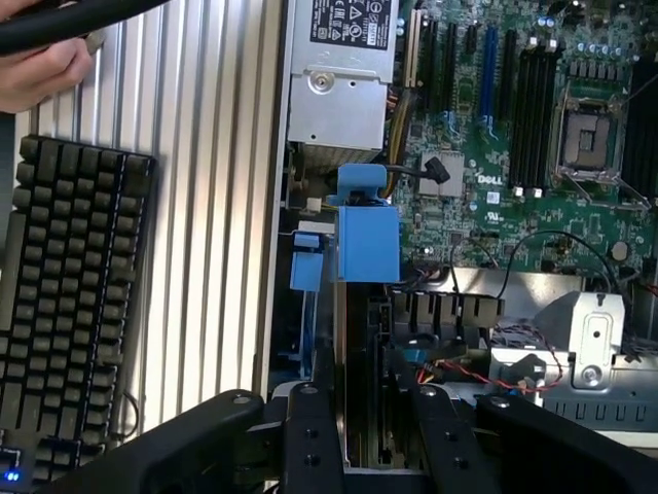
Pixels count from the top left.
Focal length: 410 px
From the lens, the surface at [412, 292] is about 0.36 metres away.
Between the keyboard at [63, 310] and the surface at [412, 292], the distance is 0.34 metres.
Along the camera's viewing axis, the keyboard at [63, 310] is 0.40 metres out.
